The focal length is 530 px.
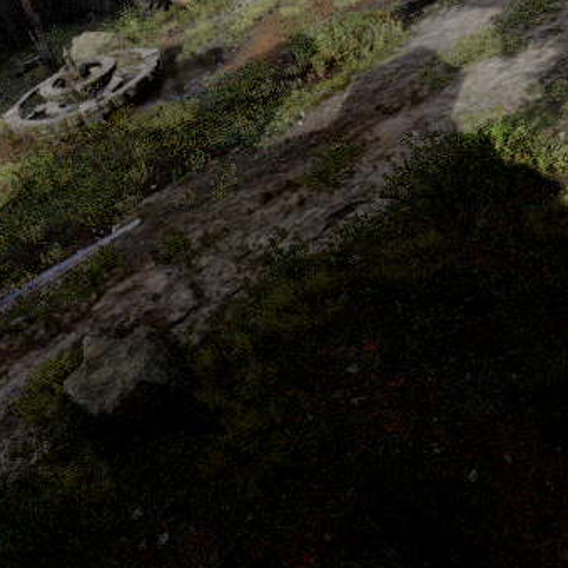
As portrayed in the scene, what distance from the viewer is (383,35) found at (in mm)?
11203

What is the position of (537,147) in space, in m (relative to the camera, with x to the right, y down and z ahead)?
(2.95, -1.60, 6.82)

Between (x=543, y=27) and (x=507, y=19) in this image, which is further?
(x=507, y=19)

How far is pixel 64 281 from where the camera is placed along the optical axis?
776 cm

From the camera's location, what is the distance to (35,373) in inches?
254

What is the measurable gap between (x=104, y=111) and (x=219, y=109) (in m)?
2.98

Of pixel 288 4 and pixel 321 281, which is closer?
pixel 321 281

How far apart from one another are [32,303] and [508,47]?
8.55 m

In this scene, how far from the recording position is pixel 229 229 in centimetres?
768

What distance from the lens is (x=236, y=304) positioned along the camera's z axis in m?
6.46

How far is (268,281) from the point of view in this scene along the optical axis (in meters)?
6.63

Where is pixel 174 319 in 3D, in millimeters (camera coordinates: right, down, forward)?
(-1389, 452, 6521)

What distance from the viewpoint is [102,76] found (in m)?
12.6

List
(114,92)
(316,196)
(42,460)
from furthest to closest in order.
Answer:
(114,92)
(316,196)
(42,460)

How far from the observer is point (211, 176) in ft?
29.1

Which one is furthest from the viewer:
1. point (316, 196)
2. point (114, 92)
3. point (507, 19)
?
point (114, 92)

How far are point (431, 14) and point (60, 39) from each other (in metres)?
16.0

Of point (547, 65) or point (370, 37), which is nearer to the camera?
point (547, 65)

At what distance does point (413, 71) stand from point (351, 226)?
164 inches

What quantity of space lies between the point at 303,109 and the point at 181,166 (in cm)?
237

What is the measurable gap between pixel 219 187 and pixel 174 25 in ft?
34.6

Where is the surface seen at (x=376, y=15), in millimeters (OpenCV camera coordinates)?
(1928, -5821, 12220)

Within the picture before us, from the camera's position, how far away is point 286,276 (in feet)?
21.7
